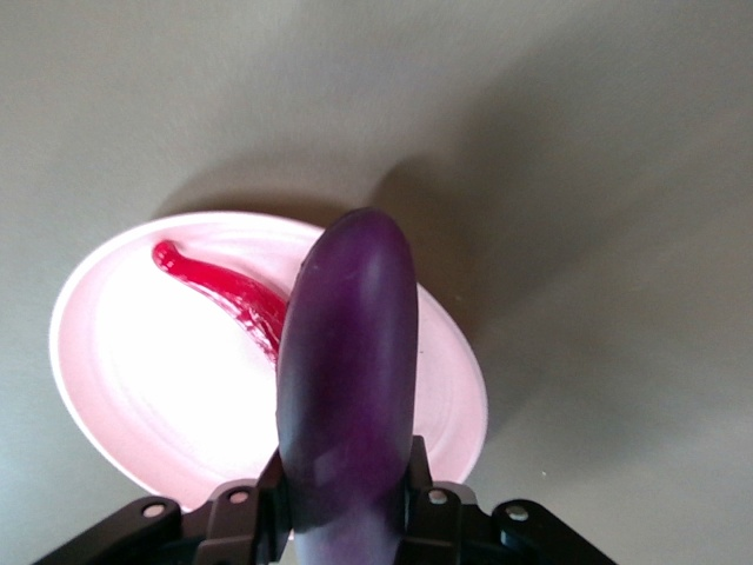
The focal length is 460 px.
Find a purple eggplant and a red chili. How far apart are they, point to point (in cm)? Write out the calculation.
Purple eggplant: at (346, 364), depth ≈ 11.2 cm
Red chili: at (254, 306), depth ≈ 19.9 cm
Gap in the image plane ≈ 4.8 cm
Depth gap = 19.9 - 11.2 = 8.7 cm
Straight-line distance = sqrt(gap in the image plane^2 + depth gap^2) = sqrt(4.8^2 + 8.7^2) = 9.9 cm
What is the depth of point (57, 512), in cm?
32.6
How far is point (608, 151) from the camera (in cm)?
16.2
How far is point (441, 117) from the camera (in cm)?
16.2
